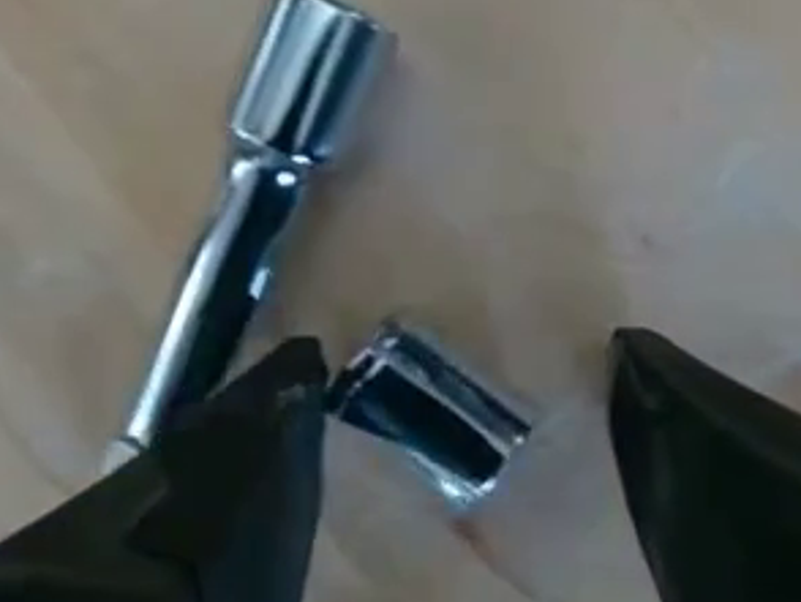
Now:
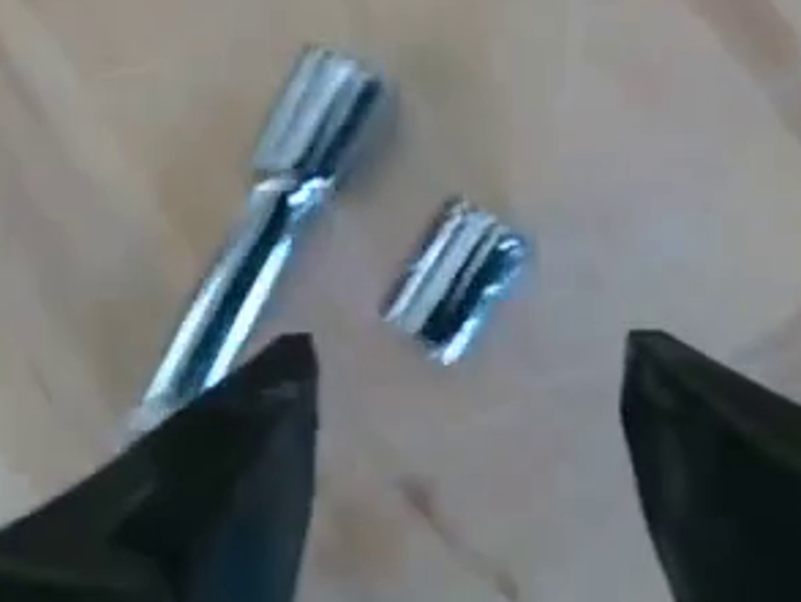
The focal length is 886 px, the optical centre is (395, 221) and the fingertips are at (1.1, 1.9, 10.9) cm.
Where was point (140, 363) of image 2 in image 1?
[116, 393]
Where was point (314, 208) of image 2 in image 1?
[308, 189]
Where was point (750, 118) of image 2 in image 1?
out of view
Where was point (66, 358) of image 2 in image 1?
[28, 394]
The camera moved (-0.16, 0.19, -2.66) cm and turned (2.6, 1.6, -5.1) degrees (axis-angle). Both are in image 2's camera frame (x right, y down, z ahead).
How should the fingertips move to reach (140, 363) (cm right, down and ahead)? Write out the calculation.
Match in image 1: (116, 393)
Lens distortion: small
With the camera's turn undone = (116, 393) rotated by (-2.6, -1.6, 5.1) degrees = (70, 410)
Parallax in x = 70 - 140 = -70 px
Pixels from centre = 70 - 395 = -325 px
Depth = (focal length * move right - pixels from centre * move ahead) / parallax = (886 * (-0.16) - (-325) * (-2.66)) / (-70) = (-141.76 - 864.5) / (-70) = -1006.26 / (-70) = 14.4 cm
Right of the camera = (x - centre x) * depth / focal length = (140 - 395) * 14.4 / 886 = -4.1 cm
Down from the camera = (y - centre y) * depth / focal length = (363 - 221) * 14.4 / 886 = 2.3 cm
Offset = (right, down, depth) - fingertips = (-4.1, 2.3, 14.4) - (1.1, 1.9, 10.9) = (-5.2, 0.4, 3.5) cm
Between the fingers? no
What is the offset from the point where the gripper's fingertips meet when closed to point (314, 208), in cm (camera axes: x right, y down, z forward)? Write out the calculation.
Match in image 1: (308, 189)
Lens distortion: small
With the camera's turn undone = (308, 189) rotated by (-2.6, -1.6, 5.1) degrees = (284, 220)
Parallax in x = 284 - 314 = -30 px
Pixels from centre = 284 - 395 = -111 px
Depth = (focal length * move right - pixels from centre * move ahead) / parallax = (886 * (-0.16) - (-111) * (-2.66)) / (-30) = (-141.76 - 295.26) / (-30) = -437.02 / (-30) = 14.6 cm
Right of the camera = (x - centre x) * depth / focal length = (314 - 395) * 14.6 / 886 = -1.3 cm
Down from the camera = (y - centre y) * depth / focal length = (208 - 221) * 14.6 / 886 = -0.2 cm
Offset = (right, down, depth) - fingertips = (-1.3, -0.2, 14.6) - (1.1, 1.9, 10.9) = (-2.4, -2.1, 3.7) cm
Between the fingers? no
